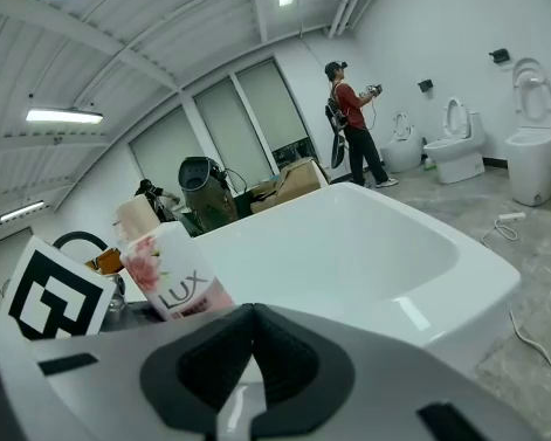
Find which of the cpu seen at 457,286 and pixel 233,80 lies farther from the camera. No cpu in view, so I can't say.
